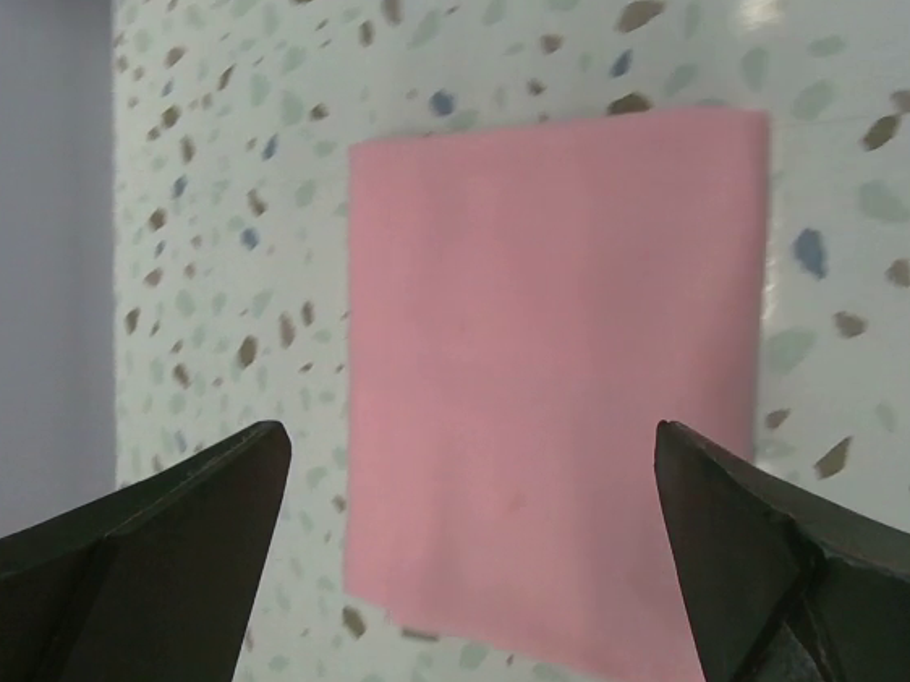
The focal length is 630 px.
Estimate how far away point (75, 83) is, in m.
0.463
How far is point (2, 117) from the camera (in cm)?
43.1
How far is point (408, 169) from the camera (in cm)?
33.0
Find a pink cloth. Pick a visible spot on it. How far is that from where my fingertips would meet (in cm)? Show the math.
Where the fingertips would meet: at (469, 435), depth: about 14.8 cm
Pink cloth: at (556, 277), depth: about 29.0 cm
Forward = object depth - fingertip depth = 29.0 - 14.8 = 14.2 cm
Right of the fingertips: about 3.2 cm
Down from the fingertips: about -4.9 cm
Total distance = sqrt(forward^2 + right^2 + down^2) = sqrt(14.2^2 + 3.2^2 + (-4.9)^2) = 15.4 cm
